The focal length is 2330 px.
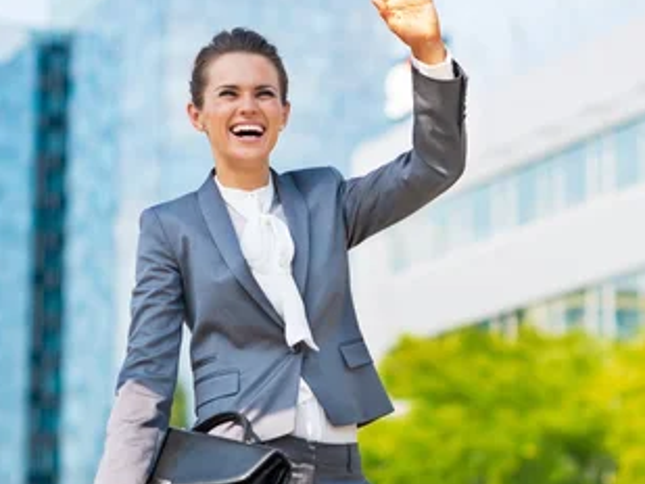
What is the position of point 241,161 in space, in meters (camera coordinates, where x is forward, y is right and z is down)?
(4.66, -0.16, -0.16)

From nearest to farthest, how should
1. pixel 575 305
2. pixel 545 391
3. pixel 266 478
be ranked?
pixel 266 478
pixel 545 391
pixel 575 305

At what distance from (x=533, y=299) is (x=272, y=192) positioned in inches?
1779

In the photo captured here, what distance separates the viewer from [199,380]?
181 inches

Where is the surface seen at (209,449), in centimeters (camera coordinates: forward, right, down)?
(432, -21, 38)

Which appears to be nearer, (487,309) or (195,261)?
(195,261)

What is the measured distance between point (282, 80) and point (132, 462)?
34.6 inches

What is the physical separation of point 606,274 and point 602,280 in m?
0.29

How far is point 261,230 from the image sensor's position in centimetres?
465

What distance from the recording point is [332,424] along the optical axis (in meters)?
4.49

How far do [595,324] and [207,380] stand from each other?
140 feet

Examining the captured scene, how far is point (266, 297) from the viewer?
453 cm

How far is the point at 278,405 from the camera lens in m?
4.45

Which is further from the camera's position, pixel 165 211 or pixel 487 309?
pixel 487 309

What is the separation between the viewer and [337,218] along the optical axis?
185 inches

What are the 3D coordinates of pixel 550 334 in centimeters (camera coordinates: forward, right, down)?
(4117, 403, 165)

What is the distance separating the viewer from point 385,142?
63503 millimetres

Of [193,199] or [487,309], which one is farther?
[487,309]

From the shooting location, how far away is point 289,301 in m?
4.53

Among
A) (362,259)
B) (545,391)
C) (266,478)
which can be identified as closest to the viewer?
(266,478)

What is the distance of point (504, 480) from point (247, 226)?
32.6 meters

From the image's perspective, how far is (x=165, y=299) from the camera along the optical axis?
458 centimetres

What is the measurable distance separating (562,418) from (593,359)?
252cm
